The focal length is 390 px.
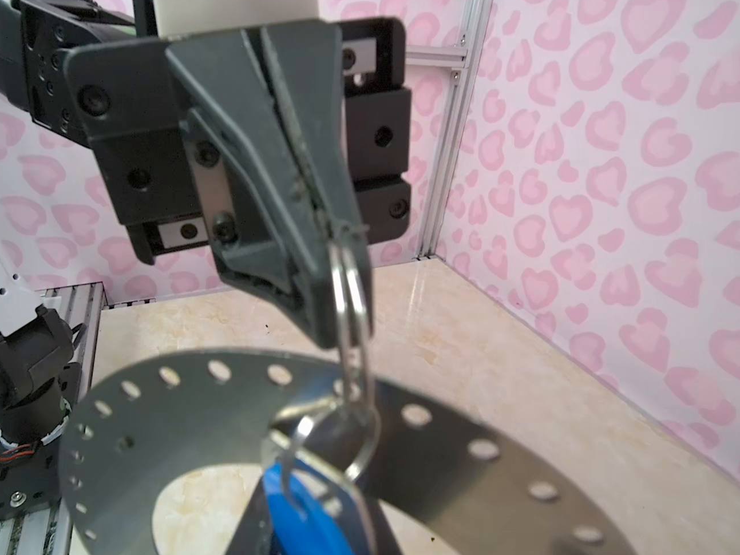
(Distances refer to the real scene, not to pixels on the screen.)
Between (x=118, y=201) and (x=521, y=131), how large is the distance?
76.4cm

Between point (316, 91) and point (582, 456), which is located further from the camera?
point (582, 456)

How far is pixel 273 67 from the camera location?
0.289ft

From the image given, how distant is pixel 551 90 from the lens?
2.285 feet

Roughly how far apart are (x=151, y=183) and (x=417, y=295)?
0.69m

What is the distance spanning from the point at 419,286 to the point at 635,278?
13.50 inches

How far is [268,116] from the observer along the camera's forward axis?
2.96 inches

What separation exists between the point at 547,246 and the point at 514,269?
8.3 cm

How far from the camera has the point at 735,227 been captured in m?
0.53

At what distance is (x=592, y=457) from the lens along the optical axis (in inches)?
20.56

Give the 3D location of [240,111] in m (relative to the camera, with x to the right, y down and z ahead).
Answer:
(-0.027, -0.032, 0.076)

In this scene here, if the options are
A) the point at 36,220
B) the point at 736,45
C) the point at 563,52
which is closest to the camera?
the point at 736,45

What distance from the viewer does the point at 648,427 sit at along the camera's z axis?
583 millimetres

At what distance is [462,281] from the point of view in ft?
2.80

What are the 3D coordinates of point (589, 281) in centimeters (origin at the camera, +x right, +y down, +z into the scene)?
(34.2, 0.5, 67.8)

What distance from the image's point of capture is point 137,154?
0.347ft

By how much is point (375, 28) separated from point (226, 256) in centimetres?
8.5

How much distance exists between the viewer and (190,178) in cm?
11.6

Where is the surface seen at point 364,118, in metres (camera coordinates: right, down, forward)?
(-0.003, -0.050, 0.130)

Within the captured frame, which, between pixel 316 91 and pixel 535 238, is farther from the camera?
pixel 535 238

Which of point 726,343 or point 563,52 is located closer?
point 726,343

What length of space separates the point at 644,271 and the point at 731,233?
0.331 feet

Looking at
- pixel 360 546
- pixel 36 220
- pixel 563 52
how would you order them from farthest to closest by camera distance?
pixel 563 52
pixel 36 220
pixel 360 546
